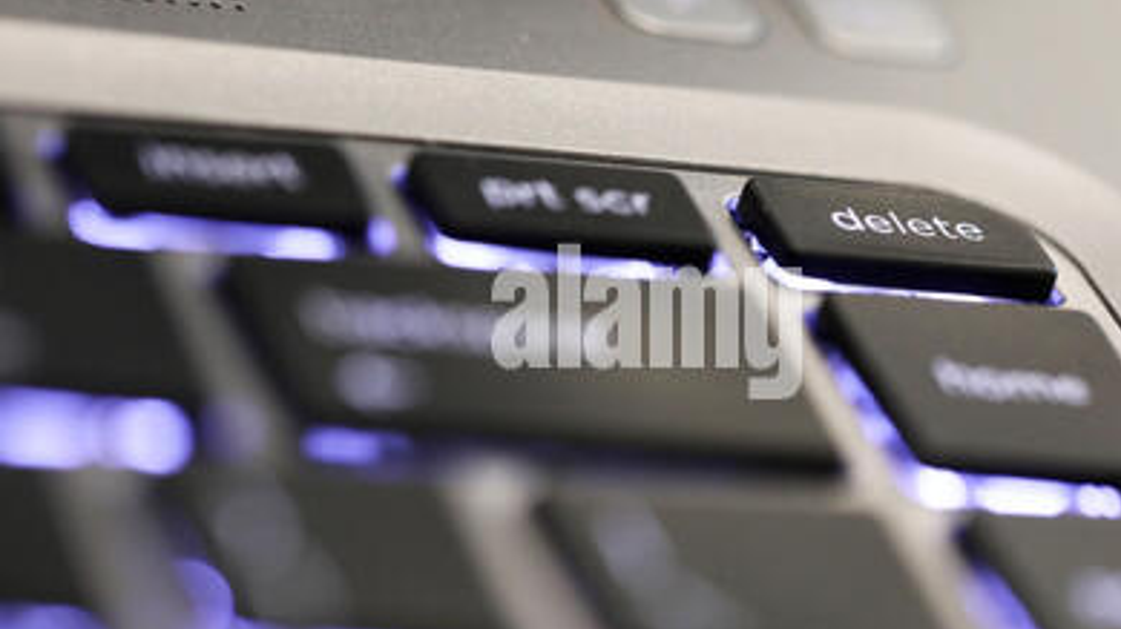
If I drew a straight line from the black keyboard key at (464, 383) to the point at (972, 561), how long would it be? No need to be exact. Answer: I get 3 centimetres.
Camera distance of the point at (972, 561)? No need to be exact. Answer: Roughly 13 centimetres.
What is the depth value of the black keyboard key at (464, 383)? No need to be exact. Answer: Roughly 12 centimetres.
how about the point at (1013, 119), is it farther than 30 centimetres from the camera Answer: No
